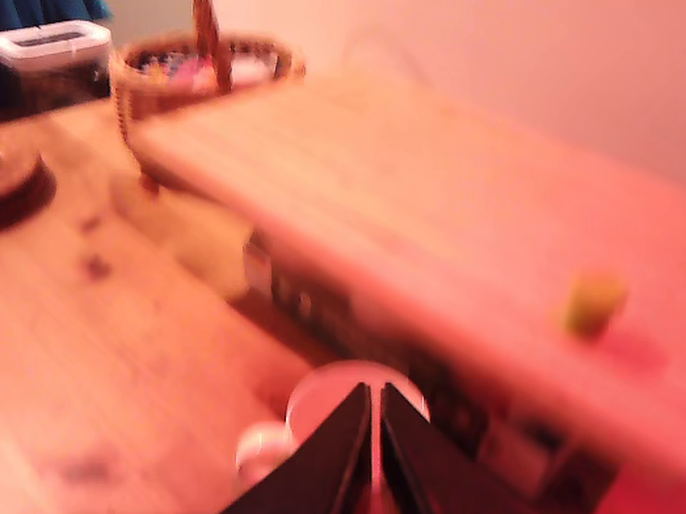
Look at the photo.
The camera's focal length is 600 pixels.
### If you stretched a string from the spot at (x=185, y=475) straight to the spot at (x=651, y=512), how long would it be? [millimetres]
319

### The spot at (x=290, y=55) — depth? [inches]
26.8

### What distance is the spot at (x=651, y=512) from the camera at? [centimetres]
40.1

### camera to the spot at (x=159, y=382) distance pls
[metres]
0.466

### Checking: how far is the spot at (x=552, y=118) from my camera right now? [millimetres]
600

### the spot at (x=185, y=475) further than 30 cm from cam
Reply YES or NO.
YES

